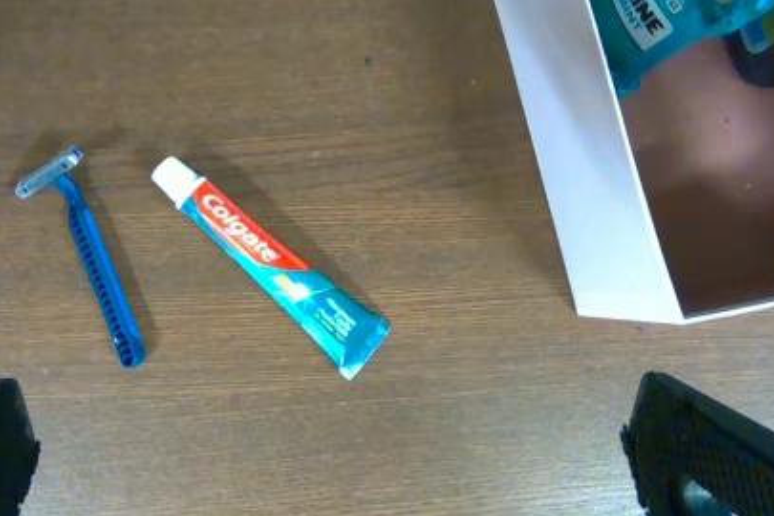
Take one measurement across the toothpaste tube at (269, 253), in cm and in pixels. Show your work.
Real size: about 14.2 cm
Endpoints: (173, 157), (370, 354)
Apparent size = sqrt((370 - 173)^2 + (354 - 157)^2) = 279 px
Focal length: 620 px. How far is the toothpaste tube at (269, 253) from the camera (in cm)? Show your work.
Depth = focal length * real size / apparent size = 620 * 14.2 / 279 = 31.6 cm
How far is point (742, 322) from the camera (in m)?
0.34
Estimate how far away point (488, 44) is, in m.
0.35
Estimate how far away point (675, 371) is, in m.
0.33
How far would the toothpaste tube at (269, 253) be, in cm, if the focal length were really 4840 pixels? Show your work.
Depth = focal length * real size / apparent size = 4840 * 14.2 / 279 = 246.3 cm
